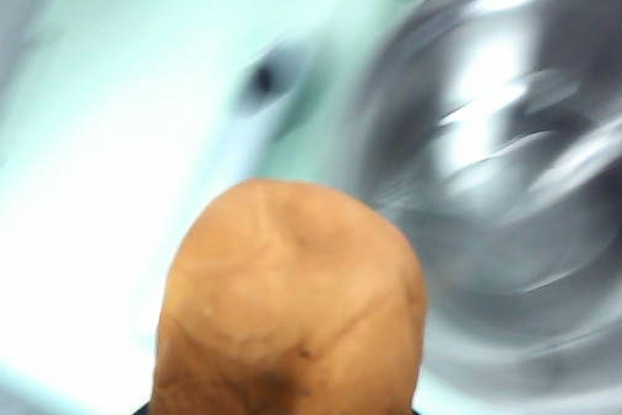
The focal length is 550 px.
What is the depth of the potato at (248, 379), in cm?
9.3
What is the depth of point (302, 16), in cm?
24.9
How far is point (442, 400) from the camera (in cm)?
26.3
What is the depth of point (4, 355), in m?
0.28
